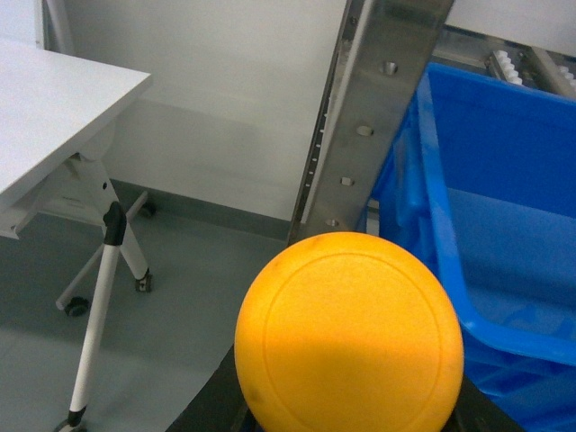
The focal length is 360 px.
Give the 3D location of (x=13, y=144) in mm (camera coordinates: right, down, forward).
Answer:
(-401, -118, 517)

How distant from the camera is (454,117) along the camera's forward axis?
43.7cm

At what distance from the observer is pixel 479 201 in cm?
51.4

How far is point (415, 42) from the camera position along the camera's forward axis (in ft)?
0.792

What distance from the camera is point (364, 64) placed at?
25.5 cm

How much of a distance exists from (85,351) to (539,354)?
0.908 meters

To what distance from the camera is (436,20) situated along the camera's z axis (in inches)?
9.04

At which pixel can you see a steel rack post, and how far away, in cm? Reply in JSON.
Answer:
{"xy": [369, 117], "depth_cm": 27.9}

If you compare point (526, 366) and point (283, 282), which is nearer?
point (283, 282)

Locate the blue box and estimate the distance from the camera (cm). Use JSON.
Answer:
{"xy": [504, 225], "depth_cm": 49.4}

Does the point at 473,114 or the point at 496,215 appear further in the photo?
the point at 496,215

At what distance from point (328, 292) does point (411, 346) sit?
0.056 feet

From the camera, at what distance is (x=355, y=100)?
0.894ft

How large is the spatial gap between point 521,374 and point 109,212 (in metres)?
0.844

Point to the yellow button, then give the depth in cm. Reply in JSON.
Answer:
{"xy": [349, 333], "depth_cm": 6.3}

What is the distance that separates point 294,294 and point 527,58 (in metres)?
1.103

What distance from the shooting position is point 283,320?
0.065 m

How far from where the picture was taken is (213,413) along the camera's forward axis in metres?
0.062

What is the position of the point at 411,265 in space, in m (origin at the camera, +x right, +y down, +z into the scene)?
(0.022, 0.007, 0.066)

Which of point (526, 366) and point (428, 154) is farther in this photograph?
point (428, 154)
